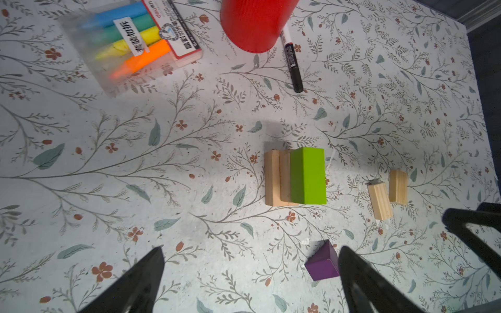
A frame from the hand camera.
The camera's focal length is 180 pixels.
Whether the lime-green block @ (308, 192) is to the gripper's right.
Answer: yes
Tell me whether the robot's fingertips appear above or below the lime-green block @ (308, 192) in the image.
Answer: below
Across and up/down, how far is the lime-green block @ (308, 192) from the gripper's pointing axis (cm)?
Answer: right by 6.6 cm, then down by 3.3 cm
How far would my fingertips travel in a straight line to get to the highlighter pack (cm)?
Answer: 27.9 cm
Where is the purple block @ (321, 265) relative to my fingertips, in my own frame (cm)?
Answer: right by 10.6 cm, then down by 16.6 cm, then forward by 10.4 cm
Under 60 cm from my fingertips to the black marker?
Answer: yes
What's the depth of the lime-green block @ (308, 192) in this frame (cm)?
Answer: 19.5 cm
